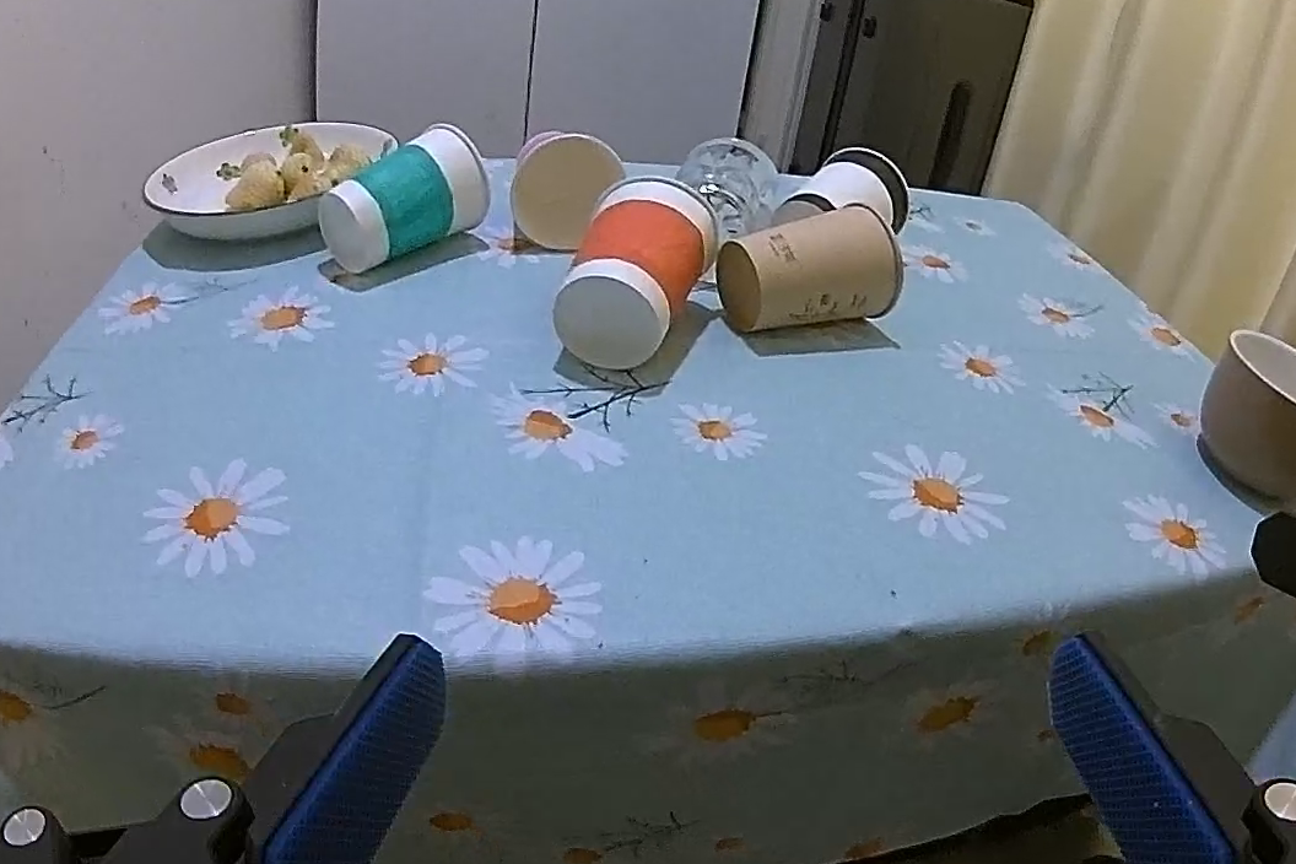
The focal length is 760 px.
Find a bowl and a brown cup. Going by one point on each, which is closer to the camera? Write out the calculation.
Bowl: pixel (185, 189), depth ≈ 44.0 cm
Brown cup: pixel (826, 266), depth ≈ 39.9 cm
Compare the depths: 39.9 < 44.0
Answer: brown cup
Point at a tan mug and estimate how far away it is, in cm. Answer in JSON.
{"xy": [1276, 422], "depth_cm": 34.3}
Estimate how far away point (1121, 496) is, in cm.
35.5
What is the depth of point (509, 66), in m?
1.484
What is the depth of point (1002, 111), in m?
1.298
